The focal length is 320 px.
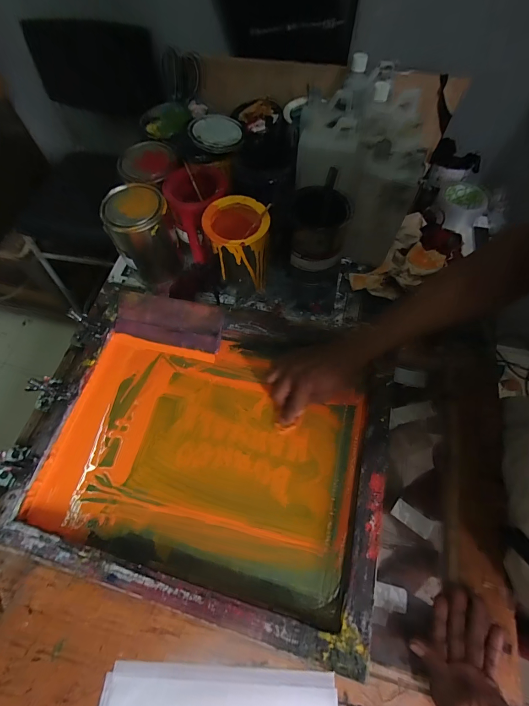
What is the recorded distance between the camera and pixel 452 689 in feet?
1.181

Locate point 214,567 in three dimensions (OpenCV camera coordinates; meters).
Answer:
(-0.064, 0.278, 0.421)

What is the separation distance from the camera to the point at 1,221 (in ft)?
3.099

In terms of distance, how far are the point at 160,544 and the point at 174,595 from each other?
70 millimetres

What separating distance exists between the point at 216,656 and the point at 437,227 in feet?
2.671

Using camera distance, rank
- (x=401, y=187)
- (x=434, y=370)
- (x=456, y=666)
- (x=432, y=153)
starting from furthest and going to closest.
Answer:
1. (x=432, y=153)
2. (x=434, y=370)
3. (x=401, y=187)
4. (x=456, y=666)

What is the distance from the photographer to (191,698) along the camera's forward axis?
1.265 ft

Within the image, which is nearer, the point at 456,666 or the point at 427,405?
the point at 456,666

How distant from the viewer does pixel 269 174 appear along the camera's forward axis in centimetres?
56.8

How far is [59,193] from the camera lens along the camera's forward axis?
98.2cm

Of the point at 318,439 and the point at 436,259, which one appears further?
the point at 436,259

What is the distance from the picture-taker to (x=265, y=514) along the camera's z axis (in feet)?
1.451

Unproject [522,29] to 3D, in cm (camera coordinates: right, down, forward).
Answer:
(63.9, -80.0, 80.2)

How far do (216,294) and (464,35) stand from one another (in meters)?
0.854

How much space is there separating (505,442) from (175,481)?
51.5cm

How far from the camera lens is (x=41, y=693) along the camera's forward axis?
0.394 metres

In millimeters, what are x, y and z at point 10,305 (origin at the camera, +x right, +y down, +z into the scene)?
(-1068, -199, 1362)

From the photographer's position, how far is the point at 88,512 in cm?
46.4

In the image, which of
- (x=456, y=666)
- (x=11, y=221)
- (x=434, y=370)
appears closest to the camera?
(x=456, y=666)

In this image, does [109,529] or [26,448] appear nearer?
[109,529]

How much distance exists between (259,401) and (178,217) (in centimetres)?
34.9

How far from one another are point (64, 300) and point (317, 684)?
54.82 inches

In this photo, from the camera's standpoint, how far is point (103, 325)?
0.564m
